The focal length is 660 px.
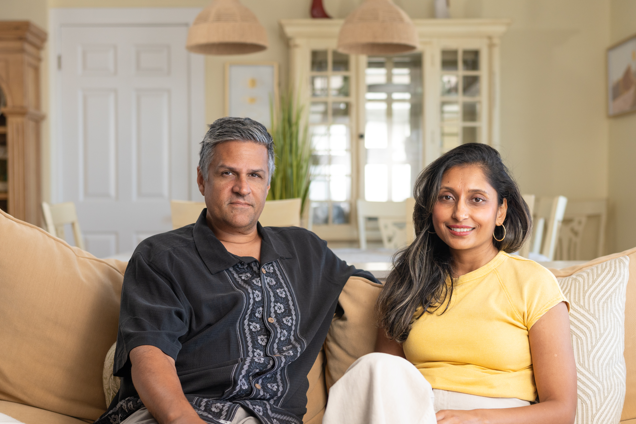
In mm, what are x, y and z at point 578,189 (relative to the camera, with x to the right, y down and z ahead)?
(1855, -162, 4729)

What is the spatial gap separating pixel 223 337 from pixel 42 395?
1.71 feet

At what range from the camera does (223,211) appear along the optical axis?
151 cm

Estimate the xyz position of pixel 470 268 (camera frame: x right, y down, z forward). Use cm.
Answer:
(34, 13, 148)

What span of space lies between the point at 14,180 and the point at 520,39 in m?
3.59

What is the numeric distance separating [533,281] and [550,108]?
12.1ft

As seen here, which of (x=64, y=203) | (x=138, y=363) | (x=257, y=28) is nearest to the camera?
(x=138, y=363)

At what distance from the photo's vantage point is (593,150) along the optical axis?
4.73m

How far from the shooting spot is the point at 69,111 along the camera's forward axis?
4847 mm

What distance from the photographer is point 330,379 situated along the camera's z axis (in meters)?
1.70

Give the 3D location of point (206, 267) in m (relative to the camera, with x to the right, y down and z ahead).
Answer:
(-0.24, 0.12, 1.46)

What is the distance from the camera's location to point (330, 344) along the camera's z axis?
5.51ft

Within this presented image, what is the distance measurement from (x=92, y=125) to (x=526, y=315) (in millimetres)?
4147

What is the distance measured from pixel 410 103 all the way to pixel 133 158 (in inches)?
79.9

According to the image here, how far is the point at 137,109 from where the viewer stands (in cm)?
485

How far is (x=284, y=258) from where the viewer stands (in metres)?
1.54

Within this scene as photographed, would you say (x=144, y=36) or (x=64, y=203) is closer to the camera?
(x=64, y=203)

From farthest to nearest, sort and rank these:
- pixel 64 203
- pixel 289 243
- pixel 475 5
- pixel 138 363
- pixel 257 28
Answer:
pixel 475 5 → pixel 64 203 → pixel 257 28 → pixel 289 243 → pixel 138 363

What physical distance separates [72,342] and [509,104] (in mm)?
3877

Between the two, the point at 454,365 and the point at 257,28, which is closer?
the point at 454,365

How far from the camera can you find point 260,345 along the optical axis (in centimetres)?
142

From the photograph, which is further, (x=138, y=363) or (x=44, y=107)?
(x=44, y=107)

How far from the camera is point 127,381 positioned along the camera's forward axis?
1376mm
